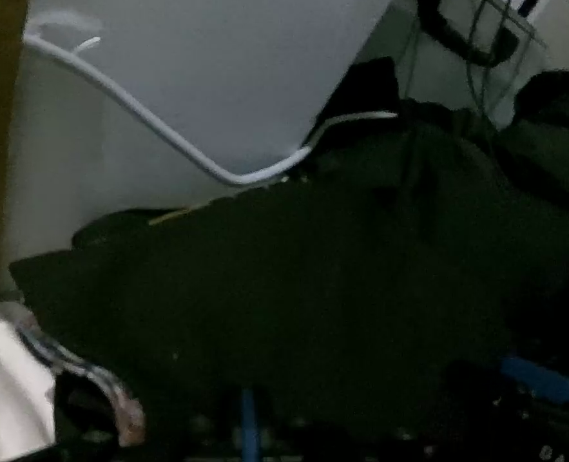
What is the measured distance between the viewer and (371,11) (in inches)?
10.02

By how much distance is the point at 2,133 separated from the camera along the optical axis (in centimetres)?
16.3

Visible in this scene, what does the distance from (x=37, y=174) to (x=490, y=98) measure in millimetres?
538

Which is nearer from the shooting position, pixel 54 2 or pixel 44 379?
pixel 54 2

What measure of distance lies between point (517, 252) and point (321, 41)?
0.662ft

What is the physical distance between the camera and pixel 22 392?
194 mm

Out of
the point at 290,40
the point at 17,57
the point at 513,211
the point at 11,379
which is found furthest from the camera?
the point at 513,211

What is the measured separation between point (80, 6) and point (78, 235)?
0.421 feet

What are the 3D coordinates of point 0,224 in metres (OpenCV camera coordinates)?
(-0.138, -0.006, 0.205)

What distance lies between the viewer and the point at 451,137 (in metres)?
0.400

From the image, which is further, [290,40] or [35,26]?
[290,40]

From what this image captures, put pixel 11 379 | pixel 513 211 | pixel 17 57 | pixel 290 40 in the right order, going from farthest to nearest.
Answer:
pixel 513 211
pixel 290 40
pixel 11 379
pixel 17 57

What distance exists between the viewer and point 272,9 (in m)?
0.222

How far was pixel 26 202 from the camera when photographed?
21.9 centimetres

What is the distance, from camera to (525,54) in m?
0.566

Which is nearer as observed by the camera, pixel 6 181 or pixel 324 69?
pixel 6 181

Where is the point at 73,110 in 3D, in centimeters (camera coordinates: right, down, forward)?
(-9.6, -5.8, 20.3)

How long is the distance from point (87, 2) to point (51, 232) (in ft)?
0.426

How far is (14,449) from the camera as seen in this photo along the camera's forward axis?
17.0 centimetres

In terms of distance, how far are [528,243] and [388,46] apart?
28.5cm

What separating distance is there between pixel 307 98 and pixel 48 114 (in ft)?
0.504

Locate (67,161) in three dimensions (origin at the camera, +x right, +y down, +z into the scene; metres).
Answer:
(-0.107, -0.037, 0.220)

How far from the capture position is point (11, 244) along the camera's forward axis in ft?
0.752
